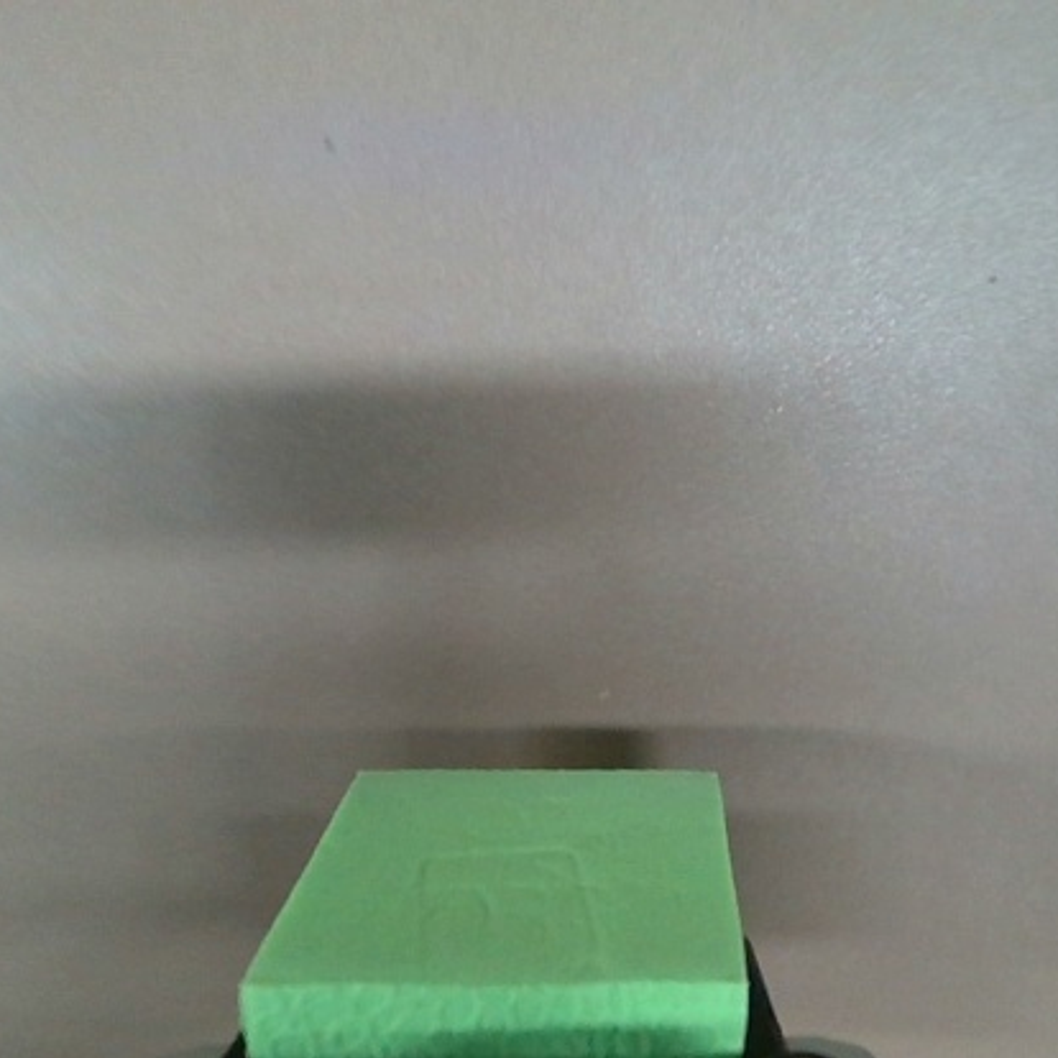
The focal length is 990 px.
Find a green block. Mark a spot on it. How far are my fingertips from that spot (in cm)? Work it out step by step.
Where the fingertips would meet: at (526, 977), depth ≈ 16.4 cm
Green block: at (491, 997), depth ≈ 11.0 cm
Ahead = object depth - fingertip depth = 11.0 - 16.4 = -5.4 cm
Right of the fingertips ≈ 0.0 cm
Down from the fingertips ≈ -1.7 cm
Total distance = √(ahead² + right² + down²) = √((-5.4)² + 0.0² + (-1.7)²) = 5.7 cm
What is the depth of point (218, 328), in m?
0.18
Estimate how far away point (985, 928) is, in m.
0.20
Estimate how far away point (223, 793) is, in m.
0.21
